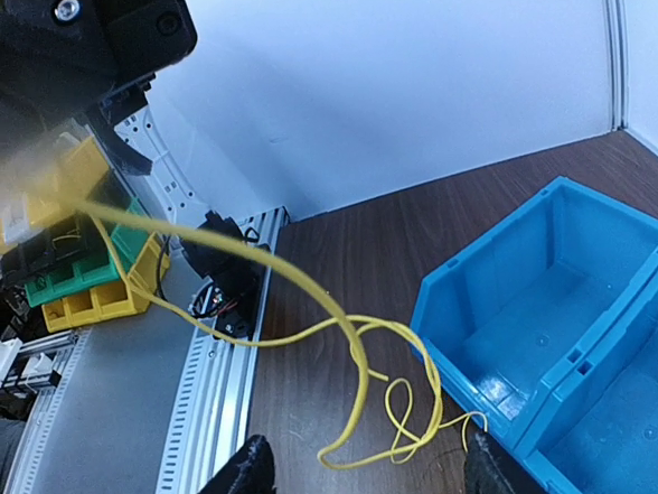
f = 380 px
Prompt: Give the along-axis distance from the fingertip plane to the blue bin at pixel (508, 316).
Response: ~0.275 m

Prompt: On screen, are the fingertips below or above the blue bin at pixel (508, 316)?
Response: Below

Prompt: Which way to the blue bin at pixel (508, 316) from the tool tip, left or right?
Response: Right

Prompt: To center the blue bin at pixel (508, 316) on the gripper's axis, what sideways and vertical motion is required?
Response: 0.159 m to the right; 0.139 m down

